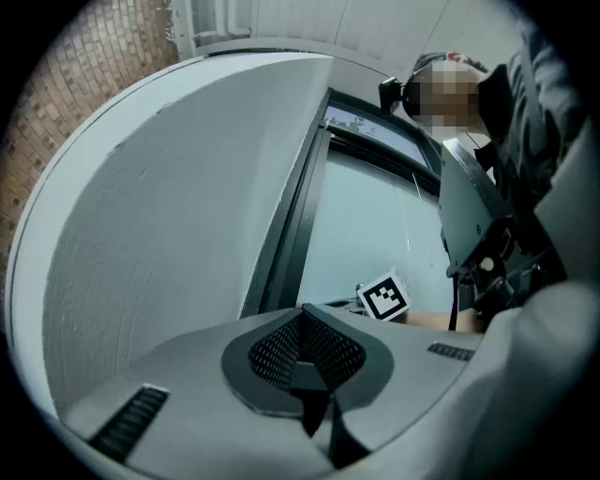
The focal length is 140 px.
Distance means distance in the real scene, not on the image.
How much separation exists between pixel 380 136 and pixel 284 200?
0.942 m

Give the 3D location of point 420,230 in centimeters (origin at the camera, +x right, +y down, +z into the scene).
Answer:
(51.2, -4.1, 50.4)

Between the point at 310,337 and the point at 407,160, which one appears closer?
the point at 310,337

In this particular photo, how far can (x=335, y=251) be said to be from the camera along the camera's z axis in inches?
16.28

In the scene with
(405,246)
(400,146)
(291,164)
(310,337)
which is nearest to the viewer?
(310,337)

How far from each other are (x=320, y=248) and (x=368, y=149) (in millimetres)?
514

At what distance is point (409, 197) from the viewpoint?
561 millimetres

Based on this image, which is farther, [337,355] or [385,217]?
[385,217]

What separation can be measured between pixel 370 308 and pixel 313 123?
70.2 cm

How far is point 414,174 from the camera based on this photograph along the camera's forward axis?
0.552m

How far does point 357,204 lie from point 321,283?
12.37 inches

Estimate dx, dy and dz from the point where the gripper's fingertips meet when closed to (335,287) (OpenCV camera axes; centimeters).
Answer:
(8.5, 7.9, 26.5)

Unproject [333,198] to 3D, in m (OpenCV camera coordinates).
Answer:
(0.113, -0.147, 0.483)

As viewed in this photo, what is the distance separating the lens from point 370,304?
0.631 ft

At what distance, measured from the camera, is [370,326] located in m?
0.073

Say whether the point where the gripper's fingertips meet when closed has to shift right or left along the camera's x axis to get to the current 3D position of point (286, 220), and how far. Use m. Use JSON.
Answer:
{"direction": "left", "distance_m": 0.043}

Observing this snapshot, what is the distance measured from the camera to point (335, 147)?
0.555m

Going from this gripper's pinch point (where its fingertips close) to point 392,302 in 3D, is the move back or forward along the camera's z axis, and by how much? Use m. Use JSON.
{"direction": "forward", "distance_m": 0.070}

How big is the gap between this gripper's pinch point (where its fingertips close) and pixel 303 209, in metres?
0.273

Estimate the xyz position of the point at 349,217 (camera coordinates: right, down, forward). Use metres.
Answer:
(0.163, -0.074, 0.465)

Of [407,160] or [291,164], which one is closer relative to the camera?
[291,164]

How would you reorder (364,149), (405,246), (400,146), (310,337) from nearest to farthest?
(310,337) → (405,246) → (364,149) → (400,146)

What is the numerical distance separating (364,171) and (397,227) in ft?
0.942

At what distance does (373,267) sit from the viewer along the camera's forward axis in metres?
0.414

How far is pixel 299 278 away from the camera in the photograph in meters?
0.288

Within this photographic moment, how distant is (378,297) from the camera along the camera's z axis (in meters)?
0.190

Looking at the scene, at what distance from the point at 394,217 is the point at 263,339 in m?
0.603
